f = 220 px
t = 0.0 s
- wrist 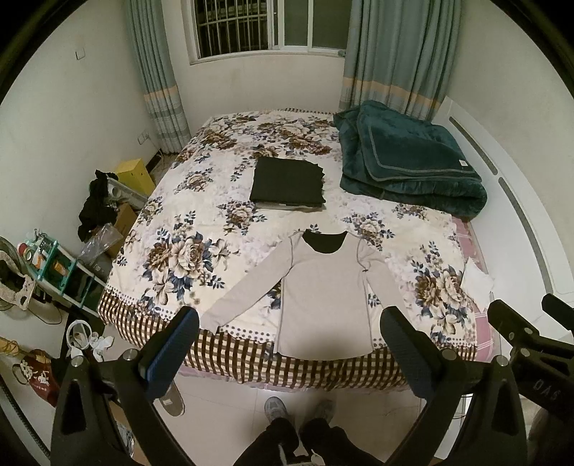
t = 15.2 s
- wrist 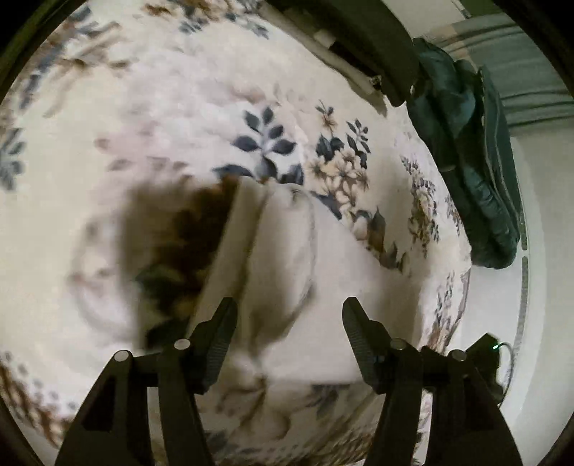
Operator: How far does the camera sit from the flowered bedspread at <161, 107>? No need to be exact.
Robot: Roughly 13cm from the viewpoint.
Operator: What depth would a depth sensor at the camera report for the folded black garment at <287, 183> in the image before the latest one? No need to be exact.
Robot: The depth is 94cm.
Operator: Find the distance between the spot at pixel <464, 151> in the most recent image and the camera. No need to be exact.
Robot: I'd say 37cm.
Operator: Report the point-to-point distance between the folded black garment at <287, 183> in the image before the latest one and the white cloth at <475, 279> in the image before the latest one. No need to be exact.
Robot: Somewhere around 96cm.
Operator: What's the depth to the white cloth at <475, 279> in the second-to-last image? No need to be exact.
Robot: The white cloth at <475, 279> in the second-to-last image sits about 71cm away.
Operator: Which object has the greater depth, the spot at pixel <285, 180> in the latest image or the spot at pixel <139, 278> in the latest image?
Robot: The spot at pixel <285, 180> in the latest image sits farther back.
